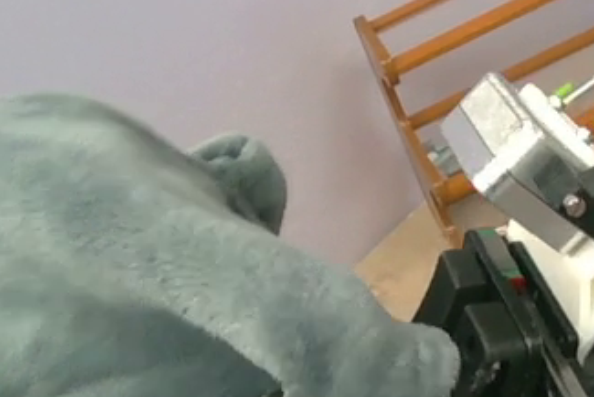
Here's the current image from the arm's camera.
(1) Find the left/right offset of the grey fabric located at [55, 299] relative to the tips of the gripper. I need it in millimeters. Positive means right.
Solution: -65
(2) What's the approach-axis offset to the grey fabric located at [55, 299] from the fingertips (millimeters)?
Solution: 14
